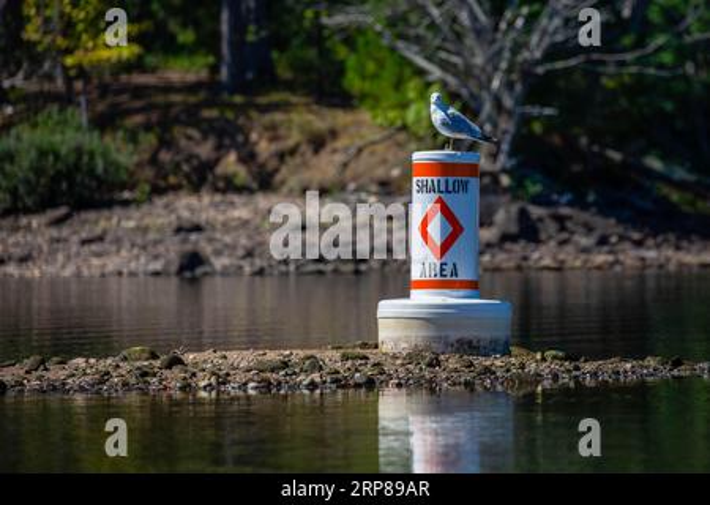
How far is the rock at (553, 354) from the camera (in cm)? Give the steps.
Opposite edges: (543, 355), (566, 354)
Real size ~ 29.2 cm
Size in the image = sqrt((566 - 543)**2 + (355 - 354)**2) = 23 px
Focal length ~ 2060 px
Distance = focal length * real size / size in the image = 2060 * 29.2 / 23 = 2615.3 cm
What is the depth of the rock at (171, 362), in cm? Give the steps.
Opposite edges: (159, 366), (183, 359)
Real size ~ 29.9 cm
Size in the image = sqrt((183 - 159)**2 + (366 - 359)**2) = 25 px
Distance = focal length * real size / size in the image = 2060 * 29.9 / 25 = 2463.8 cm
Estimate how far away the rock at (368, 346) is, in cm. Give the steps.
Opposite edges: (355, 345), (378, 345)
Real size ~ 30.8 cm
Size in the image = 378 - 355 = 23 px
Distance = focal length * real size / size in the image = 2060 * 30.8 / 23 = 2758.6 cm
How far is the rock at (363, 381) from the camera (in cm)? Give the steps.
Opposite edges: (353, 379), (375, 381)
Real size ~ 26.5 cm
Size in the image = sqrt((375 - 353)**2 + (381 - 379)**2) = 22 px
Distance = focal length * real size / size in the image = 2060 * 26.5 / 22 = 2481.4 cm
